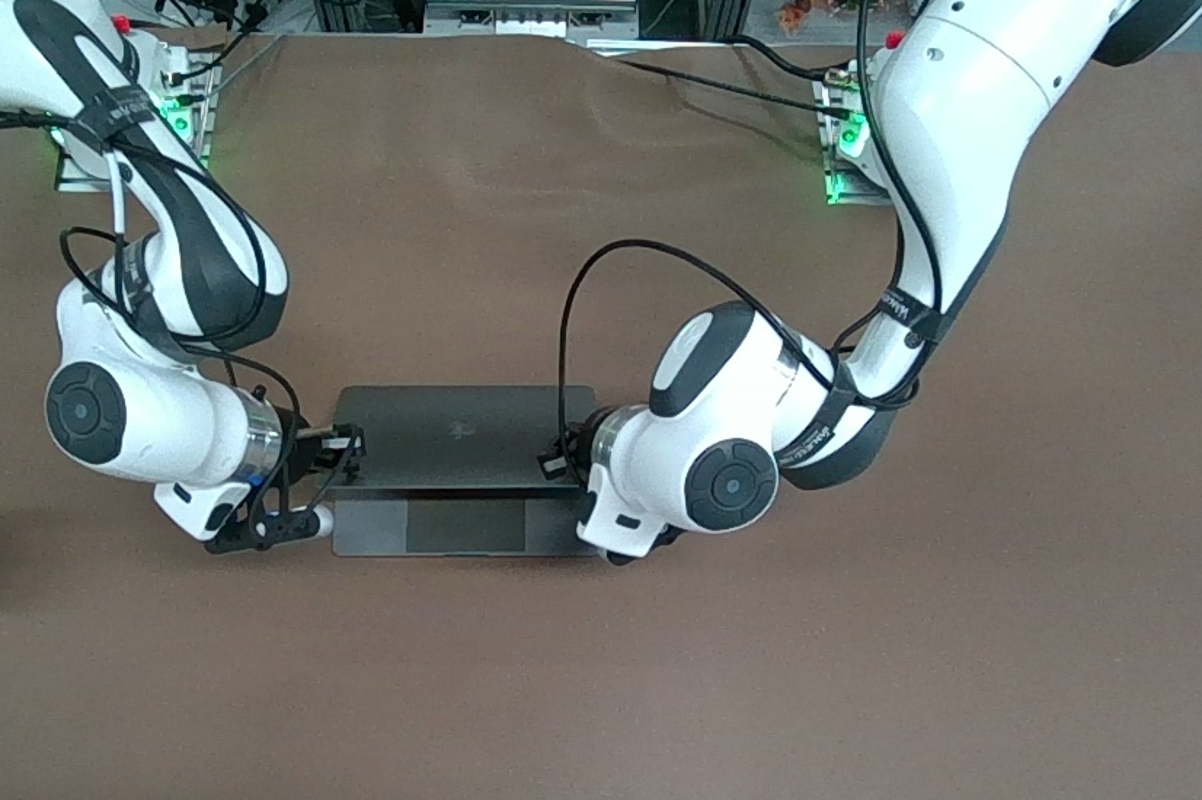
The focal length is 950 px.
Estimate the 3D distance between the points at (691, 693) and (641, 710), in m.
0.060
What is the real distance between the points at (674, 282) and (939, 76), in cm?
60.1
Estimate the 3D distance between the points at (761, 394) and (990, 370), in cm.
64.7
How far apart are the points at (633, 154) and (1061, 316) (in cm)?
57.7
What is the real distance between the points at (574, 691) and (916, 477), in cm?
48.1
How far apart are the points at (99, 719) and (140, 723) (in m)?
0.045
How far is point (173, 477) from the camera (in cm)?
71.4
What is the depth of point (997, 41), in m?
0.593
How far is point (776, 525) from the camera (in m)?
1.106
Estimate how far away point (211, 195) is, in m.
0.670
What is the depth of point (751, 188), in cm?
125.1
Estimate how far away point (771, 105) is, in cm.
129.2
